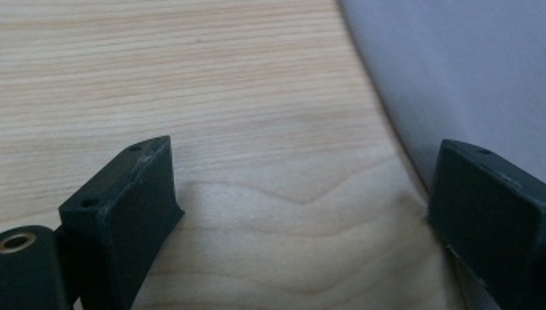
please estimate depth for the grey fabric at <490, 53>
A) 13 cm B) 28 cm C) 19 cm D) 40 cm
A
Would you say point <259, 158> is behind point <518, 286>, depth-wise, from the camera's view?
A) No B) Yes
B
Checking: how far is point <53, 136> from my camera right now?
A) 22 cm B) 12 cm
B
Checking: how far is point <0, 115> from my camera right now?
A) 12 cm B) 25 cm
A
